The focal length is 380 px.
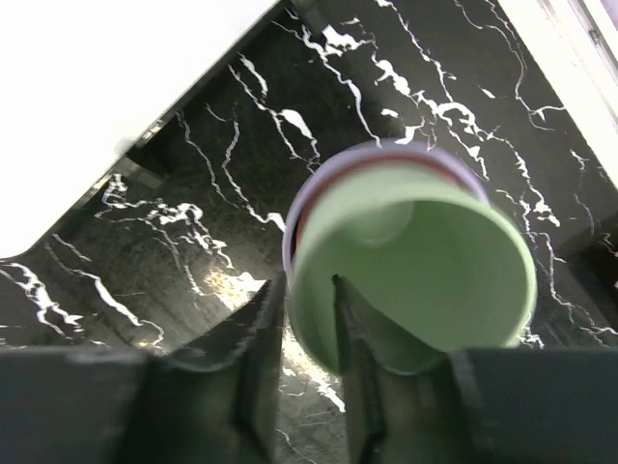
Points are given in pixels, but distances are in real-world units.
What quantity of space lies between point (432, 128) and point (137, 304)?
259 millimetres

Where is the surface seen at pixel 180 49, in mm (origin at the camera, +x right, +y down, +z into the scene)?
(-75, -106, 213)

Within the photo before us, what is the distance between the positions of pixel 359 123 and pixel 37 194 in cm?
21.3

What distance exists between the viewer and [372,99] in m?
0.259

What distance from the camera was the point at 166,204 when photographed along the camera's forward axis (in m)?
0.275

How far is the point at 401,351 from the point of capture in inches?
3.02

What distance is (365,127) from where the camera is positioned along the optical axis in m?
0.264

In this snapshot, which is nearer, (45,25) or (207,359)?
(207,359)

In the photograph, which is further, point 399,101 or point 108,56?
point 399,101

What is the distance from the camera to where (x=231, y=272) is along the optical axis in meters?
0.291

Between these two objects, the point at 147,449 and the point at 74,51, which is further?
the point at 74,51

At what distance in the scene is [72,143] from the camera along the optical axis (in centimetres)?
22.2

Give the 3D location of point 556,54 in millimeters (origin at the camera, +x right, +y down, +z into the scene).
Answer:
(167, -124, 256)

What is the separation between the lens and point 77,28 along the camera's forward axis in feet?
0.609

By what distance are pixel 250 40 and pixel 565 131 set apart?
0.754ft

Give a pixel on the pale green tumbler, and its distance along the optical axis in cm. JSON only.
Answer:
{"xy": [425, 280], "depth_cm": 19.7}

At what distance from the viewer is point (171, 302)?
297mm

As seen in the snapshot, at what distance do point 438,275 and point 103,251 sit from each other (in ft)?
0.787
